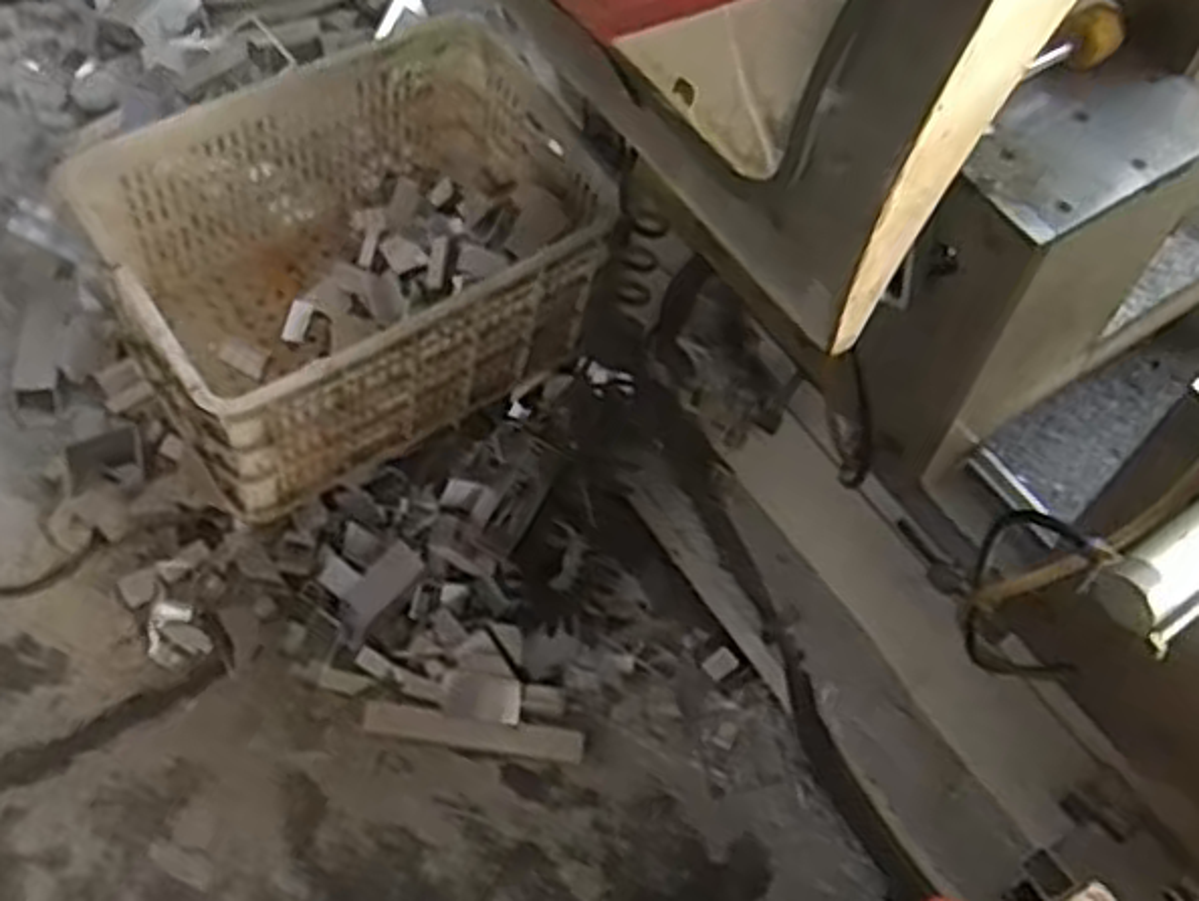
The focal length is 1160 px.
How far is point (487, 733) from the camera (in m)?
1.42
